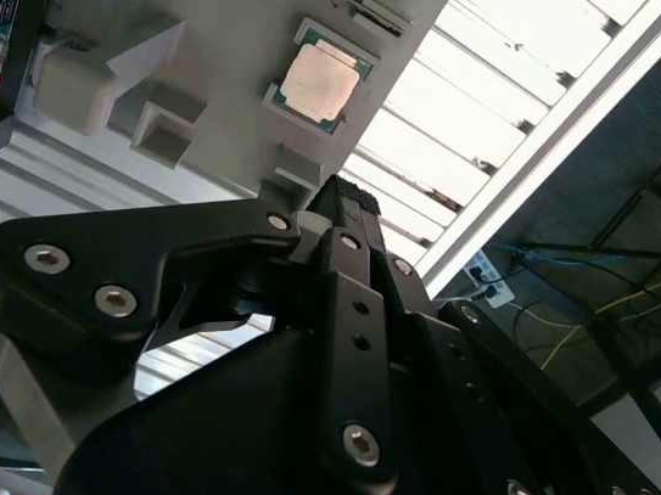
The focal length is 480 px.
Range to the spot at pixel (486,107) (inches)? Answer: approximately 13in
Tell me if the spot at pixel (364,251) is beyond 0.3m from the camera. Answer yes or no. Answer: no
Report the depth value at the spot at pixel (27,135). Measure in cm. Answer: approximately 35cm
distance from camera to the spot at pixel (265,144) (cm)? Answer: approximately 35cm
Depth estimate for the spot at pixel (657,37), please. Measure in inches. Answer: approximately 12in
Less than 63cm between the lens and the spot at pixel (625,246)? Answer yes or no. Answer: no
